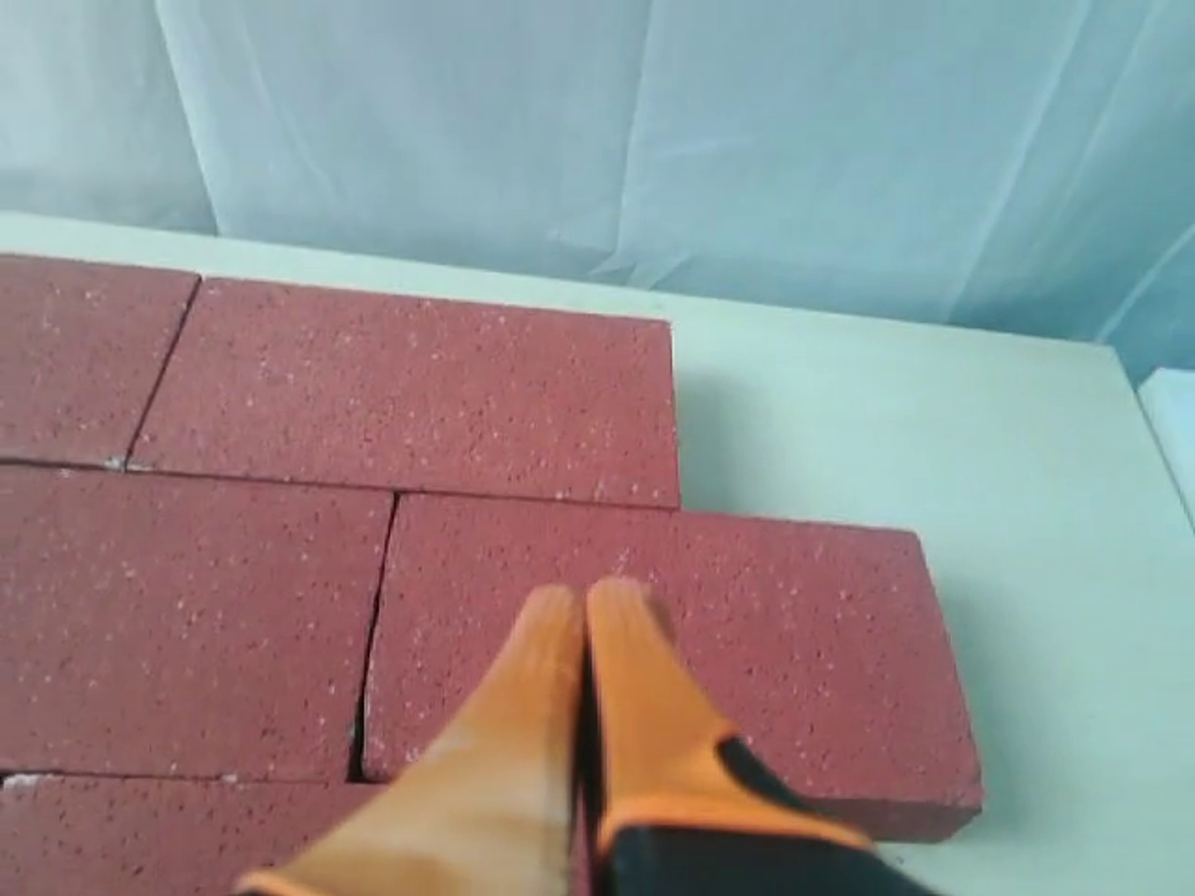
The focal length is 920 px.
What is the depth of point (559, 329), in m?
0.474
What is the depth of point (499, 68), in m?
0.490
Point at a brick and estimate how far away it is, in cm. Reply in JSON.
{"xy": [305, 383], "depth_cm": 43.2}
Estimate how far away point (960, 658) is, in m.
0.440
